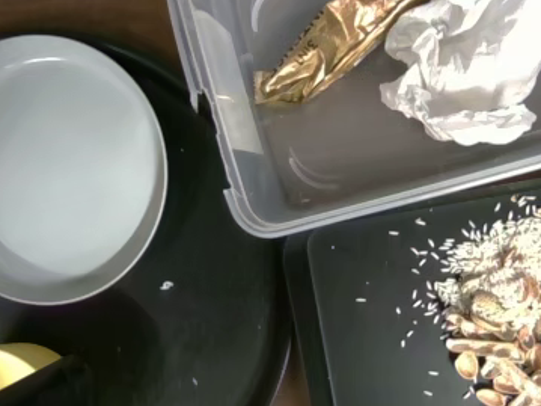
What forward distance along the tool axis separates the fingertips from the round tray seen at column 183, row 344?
208 mm
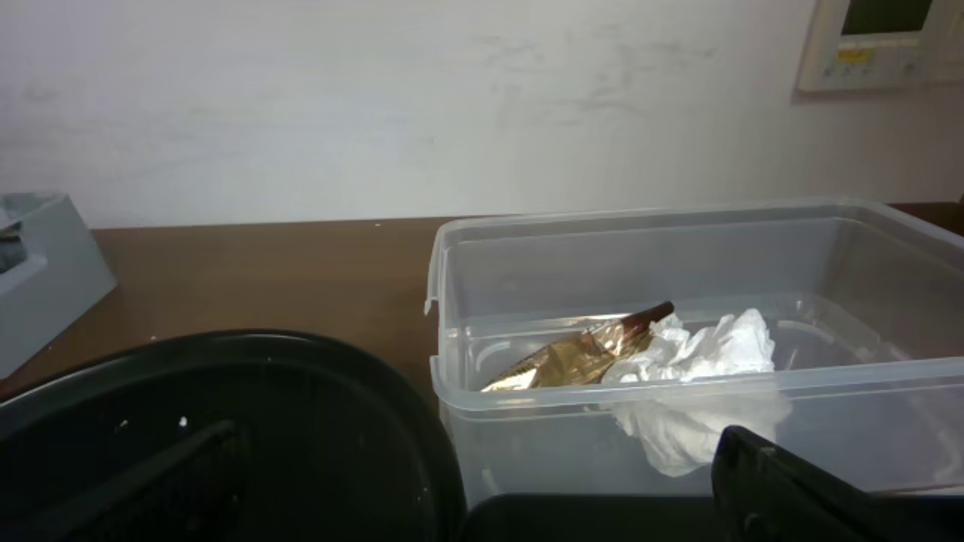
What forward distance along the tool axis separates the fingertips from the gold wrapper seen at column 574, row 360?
208 mm
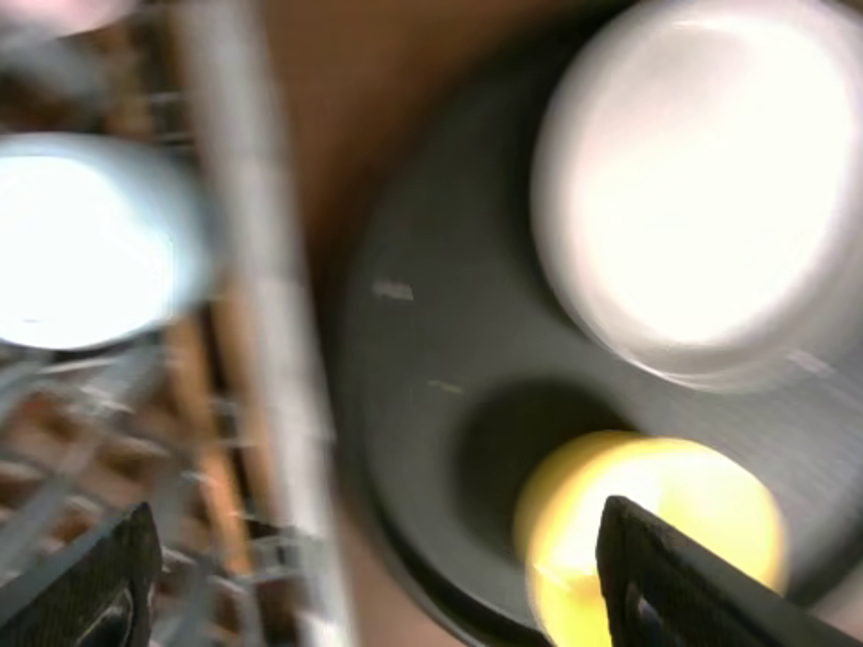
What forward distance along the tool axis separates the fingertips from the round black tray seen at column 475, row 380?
178 mm
